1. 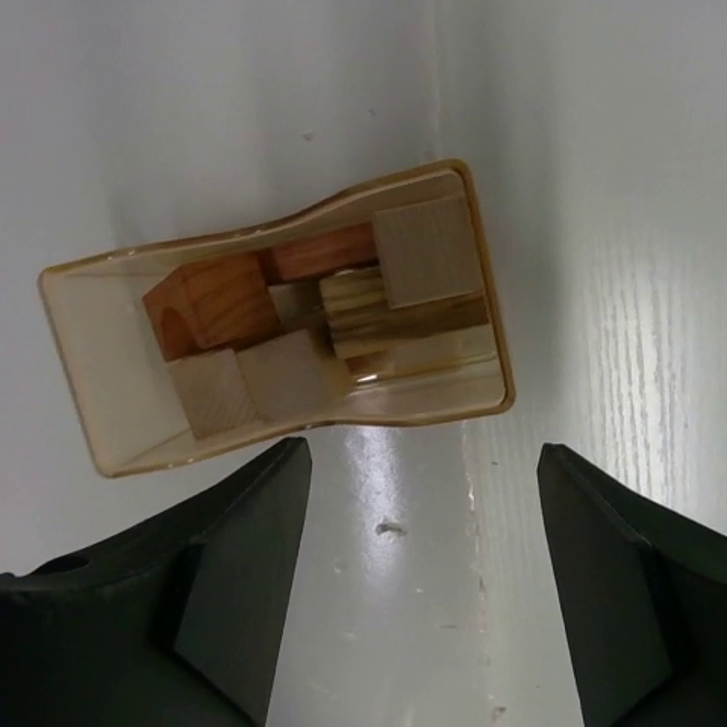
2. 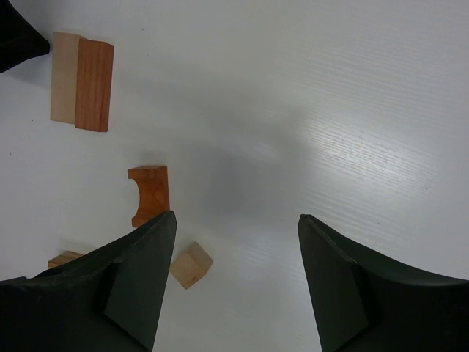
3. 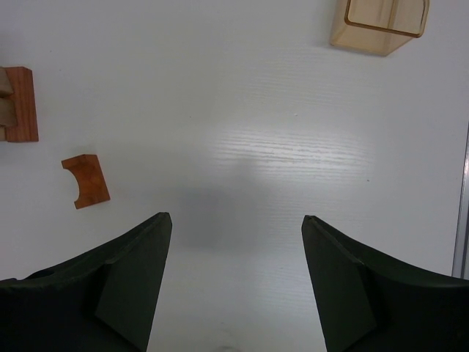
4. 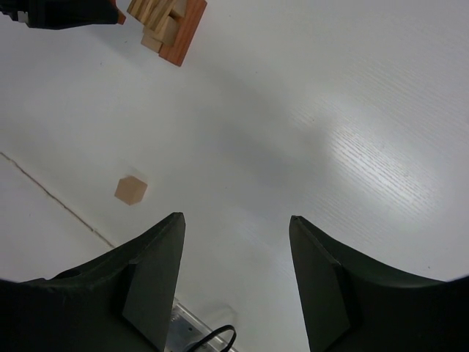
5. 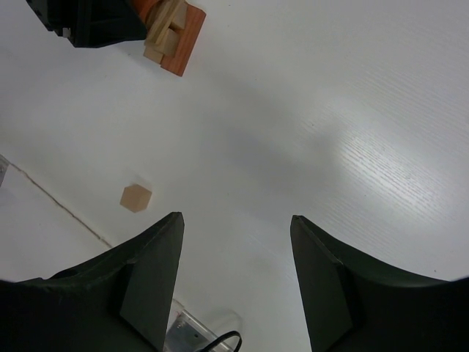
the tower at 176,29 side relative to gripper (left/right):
left
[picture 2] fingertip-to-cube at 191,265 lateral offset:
left: 4 centimetres
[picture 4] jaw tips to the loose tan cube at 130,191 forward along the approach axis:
18 centimetres
